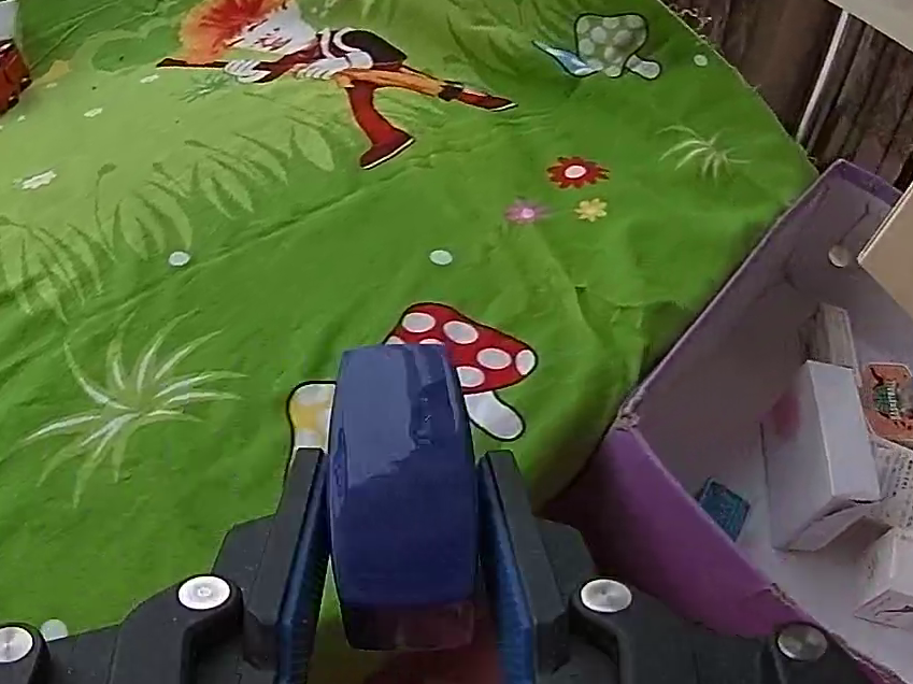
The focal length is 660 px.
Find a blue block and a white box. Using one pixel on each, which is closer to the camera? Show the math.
Blue block: at (401, 470), depth ≈ 9.9 cm
White box: at (819, 474), depth ≈ 28.2 cm
Depths: 9.9 < 28.2
Answer: blue block
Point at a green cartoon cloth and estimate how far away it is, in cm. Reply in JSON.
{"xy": [324, 111], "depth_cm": 39.4}
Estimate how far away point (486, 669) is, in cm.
22.9
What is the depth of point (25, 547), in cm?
20.1
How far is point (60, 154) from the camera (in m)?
0.364
